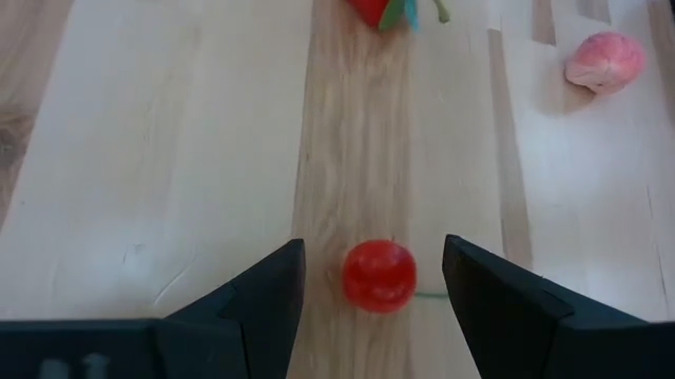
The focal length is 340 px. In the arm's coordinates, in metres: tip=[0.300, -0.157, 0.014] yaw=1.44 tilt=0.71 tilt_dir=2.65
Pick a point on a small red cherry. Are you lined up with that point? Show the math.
Small red cherry: at (379, 276)
Spot straight below the gripper: (369, 253)
Offset right in the image ≈ 0.002 m
Offset up in the image ≈ -0.007 m
Image right, in the arm's axes = (cos(yaw), sin(yaw)) = (cos(1.44), sin(1.44)) = (0.130, 0.991)
Image up, in the arm's axes = (-sin(yaw), cos(yaw)) = (-0.991, 0.130)
Move = offset right × image right + offset up × image up = 0.002 × (0.130, 0.991) + (-0.007) × (-0.991, 0.130) = (0.007, 0.001) m
New position = tip + move = (0.300, -0.157) + (0.007, 0.001) = (0.307, -0.156) m
Length of the move = √(0.007² + 0.001²) = 0.007 m
Lined up (within 0.02 m)? 0.007 < 0.02, so yes
